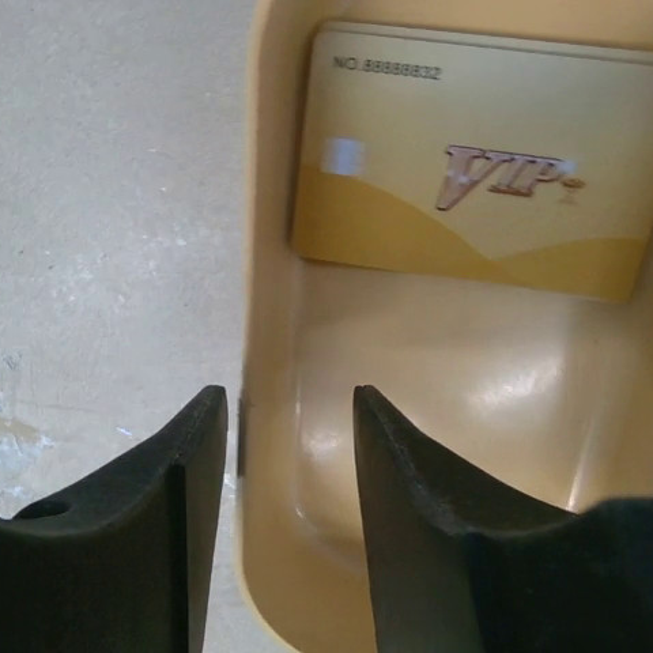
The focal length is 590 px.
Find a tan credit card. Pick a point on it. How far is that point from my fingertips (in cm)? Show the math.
Where the fingertips would meet: at (289, 396), depth ≈ 15.0 cm
Tan credit card: at (490, 143), depth ≈ 13.9 cm
Ahead = object depth − fingertip depth = 13.9 − 15.0 = -1.1 cm
Right of the fingertips ≈ 4.8 cm
Down from the fingertips ≈ -6.1 cm
Distance = √(ahead² + right² + down²) = √((-1.1)² + 4.8² + (-6.1)²) = 7.8 cm
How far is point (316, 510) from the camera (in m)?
0.190
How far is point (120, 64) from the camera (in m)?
0.157
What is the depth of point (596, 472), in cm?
17.3
